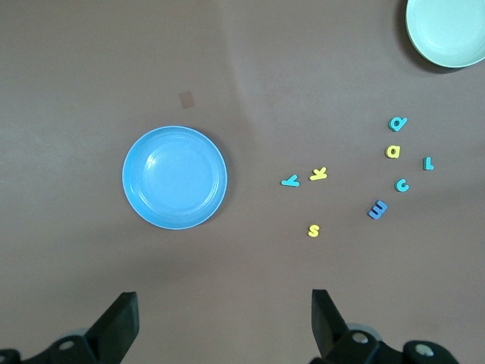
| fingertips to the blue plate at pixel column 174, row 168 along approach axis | 16.5 in |
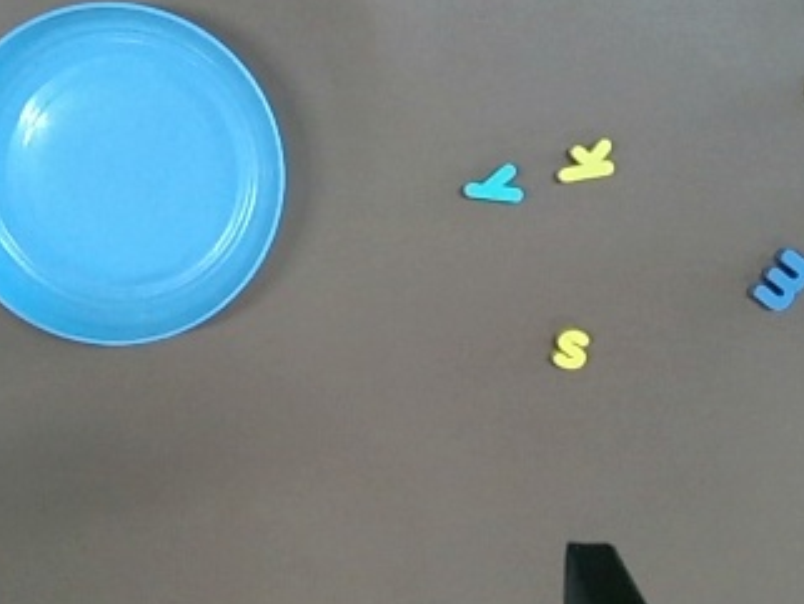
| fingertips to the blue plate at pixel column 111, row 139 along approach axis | 16.4 in |
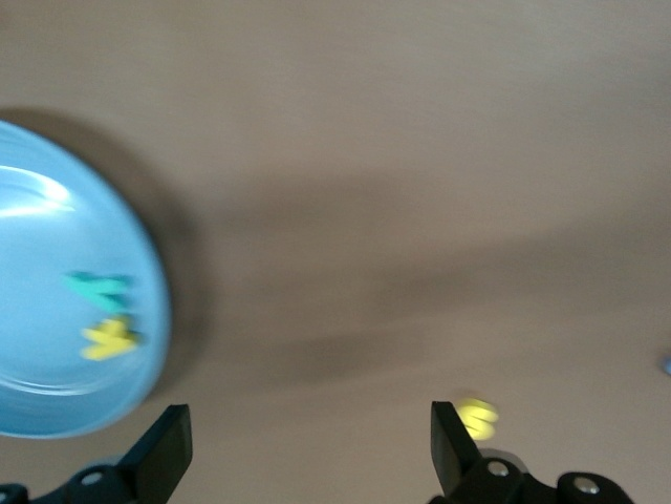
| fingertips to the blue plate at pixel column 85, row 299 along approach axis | 3.4 in |
